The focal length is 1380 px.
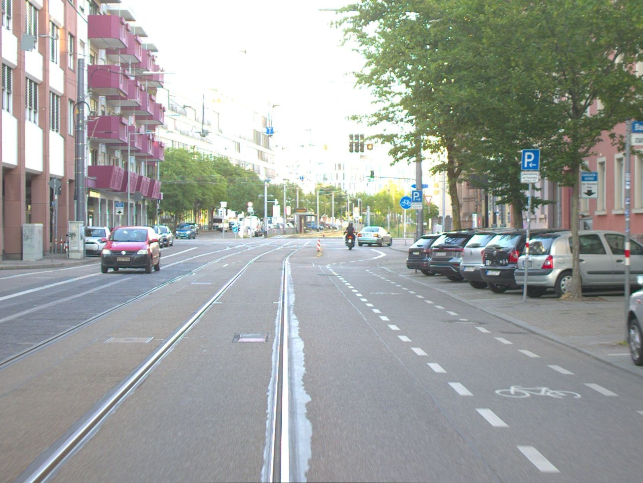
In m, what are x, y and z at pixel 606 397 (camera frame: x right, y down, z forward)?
(2.64, 1.43, 12.82)

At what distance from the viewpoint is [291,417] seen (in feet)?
37.0

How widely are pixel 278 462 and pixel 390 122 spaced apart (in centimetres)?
3771

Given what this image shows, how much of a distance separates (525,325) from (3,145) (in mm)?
33704

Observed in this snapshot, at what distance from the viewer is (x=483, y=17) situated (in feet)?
92.3

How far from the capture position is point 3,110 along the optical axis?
171 ft

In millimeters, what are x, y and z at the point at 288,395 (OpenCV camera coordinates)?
(-292, 1363, 12324)

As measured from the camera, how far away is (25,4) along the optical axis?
186 ft

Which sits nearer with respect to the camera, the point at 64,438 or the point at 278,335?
the point at 64,438

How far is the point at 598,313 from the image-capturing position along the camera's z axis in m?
24.5

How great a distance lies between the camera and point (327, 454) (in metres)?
9.15

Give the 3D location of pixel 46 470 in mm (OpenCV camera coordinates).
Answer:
(-1703, 1408, 8523)

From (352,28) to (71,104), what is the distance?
32.9m

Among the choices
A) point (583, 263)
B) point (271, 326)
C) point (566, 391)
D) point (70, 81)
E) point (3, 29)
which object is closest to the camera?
point (566, 391)

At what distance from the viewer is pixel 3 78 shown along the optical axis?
52.0 m

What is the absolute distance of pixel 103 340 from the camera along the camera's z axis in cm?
1809

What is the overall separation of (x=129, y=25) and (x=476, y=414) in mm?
67336

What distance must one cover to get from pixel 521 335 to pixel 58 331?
22.2 ft

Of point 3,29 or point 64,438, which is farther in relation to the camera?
point 3,29

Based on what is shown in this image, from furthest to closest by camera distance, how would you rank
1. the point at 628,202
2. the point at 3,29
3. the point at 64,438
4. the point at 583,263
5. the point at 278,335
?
the point at 3,29 > the point at 628,202 > the point at 583,263 > the point at 278,335 > the point at 64,438

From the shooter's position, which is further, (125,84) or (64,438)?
(125,84)

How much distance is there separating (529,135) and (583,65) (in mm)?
2091

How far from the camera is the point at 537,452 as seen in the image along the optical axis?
946cm
